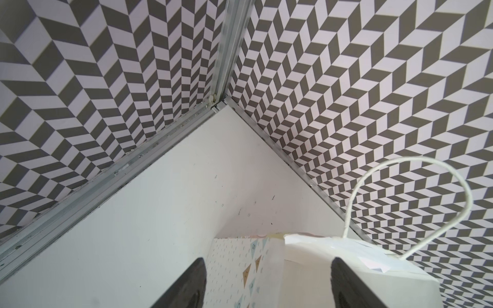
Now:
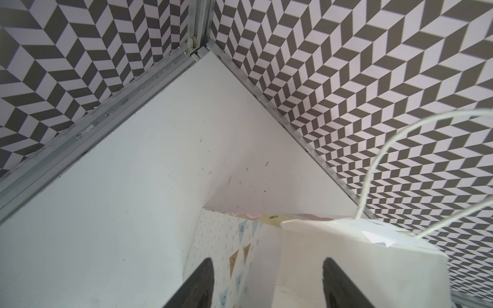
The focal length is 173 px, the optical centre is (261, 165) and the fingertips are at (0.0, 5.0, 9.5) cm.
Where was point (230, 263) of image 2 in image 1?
[244, 276]
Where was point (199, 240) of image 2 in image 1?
[212, 266]
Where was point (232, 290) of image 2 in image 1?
[245, 295]
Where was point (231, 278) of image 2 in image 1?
[245, 287]
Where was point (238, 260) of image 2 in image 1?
[250, 271]
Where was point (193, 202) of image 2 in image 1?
[206, 232]
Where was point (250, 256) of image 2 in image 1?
[261, 265]
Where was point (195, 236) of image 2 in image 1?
[207, 264]
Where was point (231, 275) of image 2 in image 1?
[245, 285]
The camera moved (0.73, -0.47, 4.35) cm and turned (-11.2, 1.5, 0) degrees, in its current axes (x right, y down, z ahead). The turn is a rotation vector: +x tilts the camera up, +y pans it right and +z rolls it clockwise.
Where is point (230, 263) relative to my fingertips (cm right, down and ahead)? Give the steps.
Same point in image 1: (244, 276)
Lens distortion: small
Corrected for the turn = (244, 276) rotated by (11.2, -1.5, 0) degrees = (241, 233)
Shift in y = 233 - 263 = -30 px
Pixels from centre = 233 - 165 = 68 px
Depth = (focal length * move down - pixels from centre * move ahead) / shift = (173 * (-0.47) - 68 * 4.35) / (-30) = (-81.31 - 295.8) / (-30) = -377.11 / (-30) = 12.6 cm
Right of the camera: about -2.3 cm
Down from the camera: about 6.7 cm
From the fingertips = (right, down, depth) - fingertips = (-2.3, 6.7, 12.6) - (0.0, 5.0, 9.5) = (-2.3, 1.7, 3.1) cm
Is that point where the fingertips would close? no
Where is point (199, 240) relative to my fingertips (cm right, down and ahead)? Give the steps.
Same point in image 1: (212, 266)
Lens distortion: small, but non-square pixels can throw off triangulation
Depth by eye: about 26.1 cm
Right of the camera: about -9.4 cm
Down from the camera: about 10.7 cm
From the fingertips = (right, down, depth) - fingertips = (-9.4, 10.7, 26.1) - (0.0, 5.0, 9.5) = (-9.4, 5.7, 16.6) cm
Is that point where the fingertips would close? no
